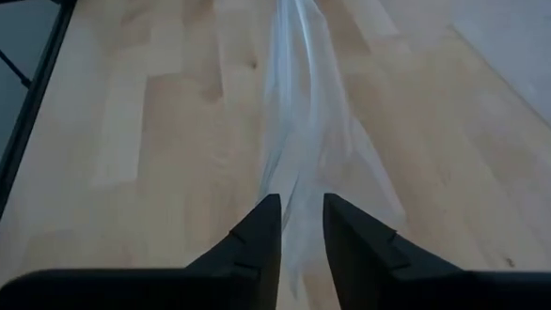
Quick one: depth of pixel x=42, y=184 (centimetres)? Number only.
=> 27.4
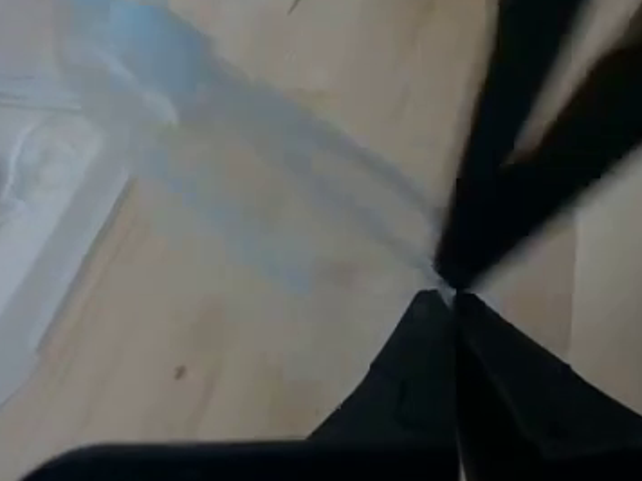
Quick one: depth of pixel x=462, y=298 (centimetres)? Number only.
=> 9.9
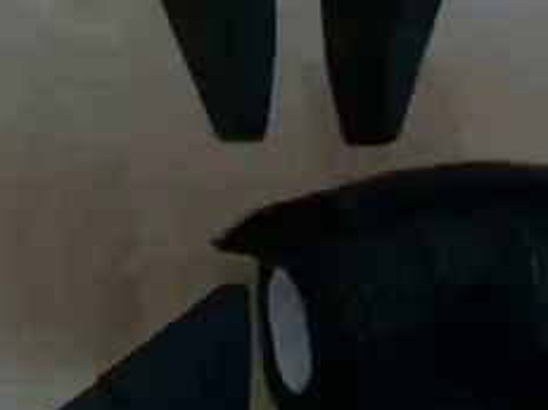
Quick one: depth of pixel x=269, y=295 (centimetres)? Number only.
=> 12.5
